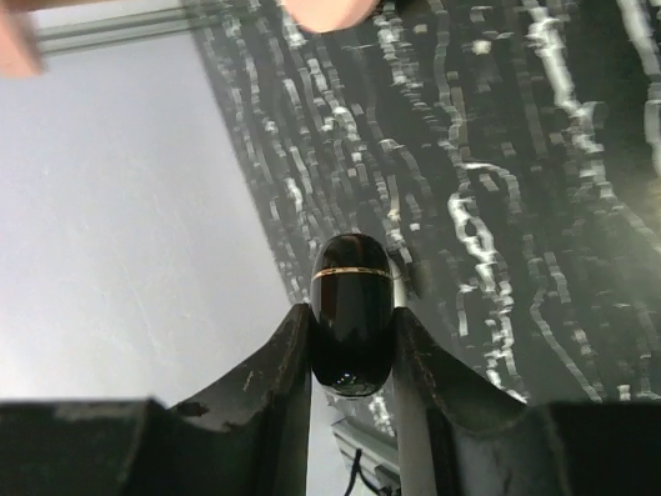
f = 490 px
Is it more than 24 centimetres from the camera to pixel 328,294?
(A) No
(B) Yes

(A)

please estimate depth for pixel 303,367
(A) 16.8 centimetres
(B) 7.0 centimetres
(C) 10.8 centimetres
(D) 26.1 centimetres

(C)

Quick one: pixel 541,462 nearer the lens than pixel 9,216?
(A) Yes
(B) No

(A)

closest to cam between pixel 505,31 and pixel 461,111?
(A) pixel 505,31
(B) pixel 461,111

(A)

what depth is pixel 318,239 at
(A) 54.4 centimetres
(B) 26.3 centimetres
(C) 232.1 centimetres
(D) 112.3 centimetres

(A)

